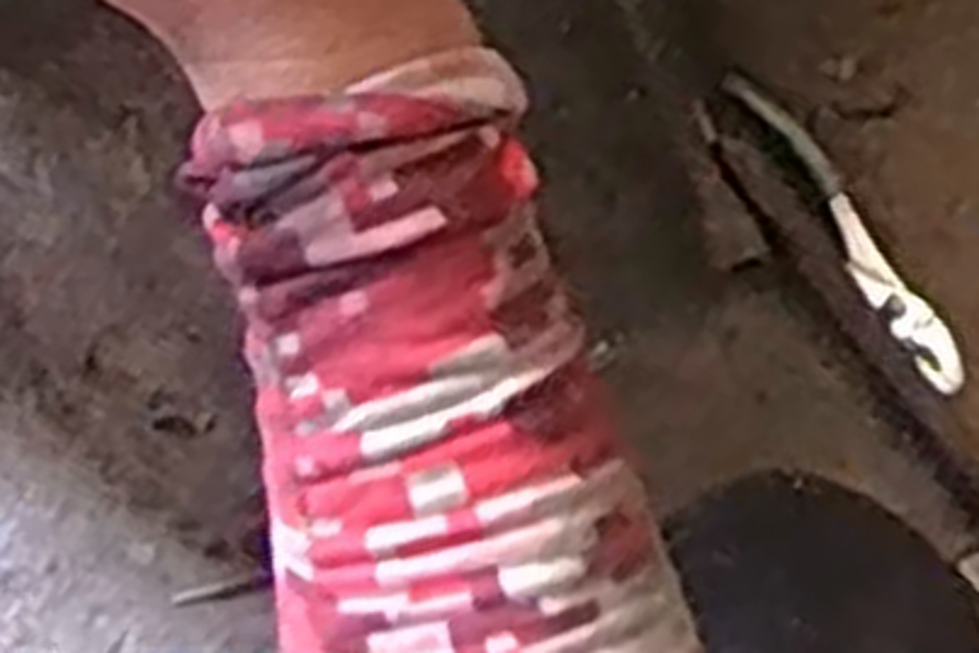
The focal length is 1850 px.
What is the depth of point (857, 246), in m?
0.95
